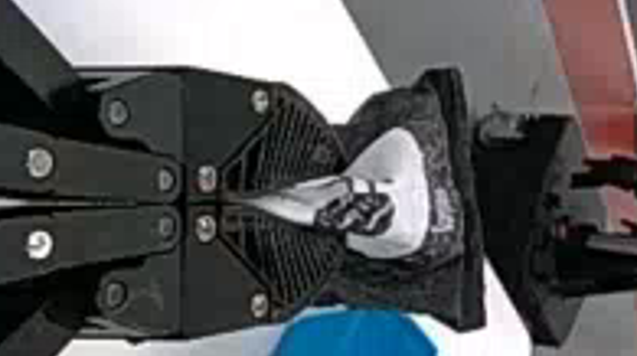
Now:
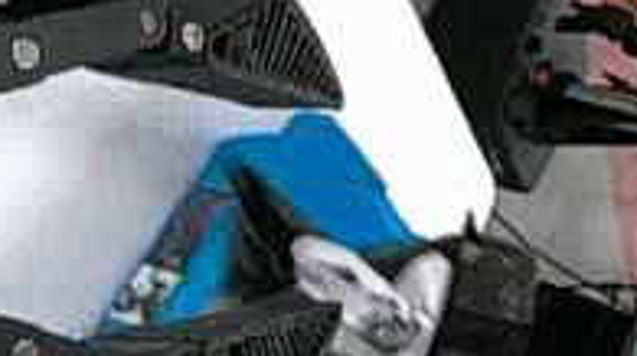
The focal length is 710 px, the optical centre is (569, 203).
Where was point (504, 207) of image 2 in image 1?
out of view
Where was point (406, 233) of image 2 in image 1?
out of view
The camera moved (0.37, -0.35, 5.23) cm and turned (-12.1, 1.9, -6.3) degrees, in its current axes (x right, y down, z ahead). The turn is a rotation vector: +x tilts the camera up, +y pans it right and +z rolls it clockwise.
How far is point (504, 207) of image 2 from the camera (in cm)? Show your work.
Same point in image 1: out of view, so can't triangulate
Depth by eye ≈ 306.8 cm
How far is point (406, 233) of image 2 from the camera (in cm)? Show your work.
Same point in image 1: out of view, so can't triangulate
Depth by eye ≈ 58.0 cm
